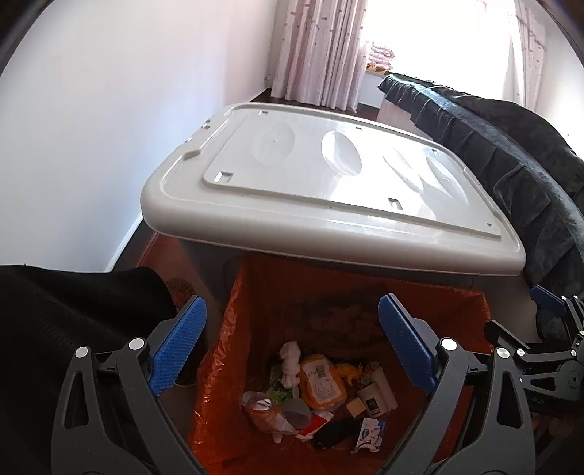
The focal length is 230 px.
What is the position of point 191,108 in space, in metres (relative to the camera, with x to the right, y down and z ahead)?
(-0.386, -0.485, 0.680)

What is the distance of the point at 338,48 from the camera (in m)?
1.379

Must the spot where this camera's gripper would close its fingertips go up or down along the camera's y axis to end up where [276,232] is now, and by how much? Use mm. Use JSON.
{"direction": "up", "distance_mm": 40}

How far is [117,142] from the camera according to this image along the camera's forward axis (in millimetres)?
377

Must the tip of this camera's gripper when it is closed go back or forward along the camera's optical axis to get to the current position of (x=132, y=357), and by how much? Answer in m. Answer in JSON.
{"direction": "back", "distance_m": 0.077}

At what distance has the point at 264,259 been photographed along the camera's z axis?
24.2 centimetres

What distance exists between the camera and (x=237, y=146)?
12.93 inches

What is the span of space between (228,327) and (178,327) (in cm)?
12.4

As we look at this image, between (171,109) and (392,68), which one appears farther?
(392,68)

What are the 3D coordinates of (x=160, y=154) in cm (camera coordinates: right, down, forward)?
(-41.9, -26.3, 58.1)

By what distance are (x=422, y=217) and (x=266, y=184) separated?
207 millimetres

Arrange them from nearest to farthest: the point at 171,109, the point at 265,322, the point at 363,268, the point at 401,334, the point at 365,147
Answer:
the point at 401,334
the point at 363,268
the point at 265,322
the point at 365,147
the point at 171,109

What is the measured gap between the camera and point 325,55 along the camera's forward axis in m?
1.432

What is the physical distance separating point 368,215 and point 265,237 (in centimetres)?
12.6

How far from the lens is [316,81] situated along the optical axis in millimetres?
1626

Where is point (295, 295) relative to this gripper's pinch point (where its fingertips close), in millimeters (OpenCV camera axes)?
(1, 39, 153)

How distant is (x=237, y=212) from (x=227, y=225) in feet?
0.059

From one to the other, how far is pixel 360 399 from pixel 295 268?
1.133ft

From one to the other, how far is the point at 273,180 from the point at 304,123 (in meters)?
0.247

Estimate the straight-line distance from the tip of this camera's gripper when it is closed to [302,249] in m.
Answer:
0.089

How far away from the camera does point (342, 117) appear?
19.79 inches

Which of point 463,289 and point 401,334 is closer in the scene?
point 401,334

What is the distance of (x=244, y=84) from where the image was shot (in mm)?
1180

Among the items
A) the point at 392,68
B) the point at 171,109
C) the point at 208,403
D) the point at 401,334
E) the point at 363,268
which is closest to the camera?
the point at 401,334

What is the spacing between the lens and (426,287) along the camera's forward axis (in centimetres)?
25.2

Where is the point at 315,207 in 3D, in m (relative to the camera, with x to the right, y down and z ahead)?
(0.024, -0.034, 0.250)

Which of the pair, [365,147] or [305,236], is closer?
[305,236]
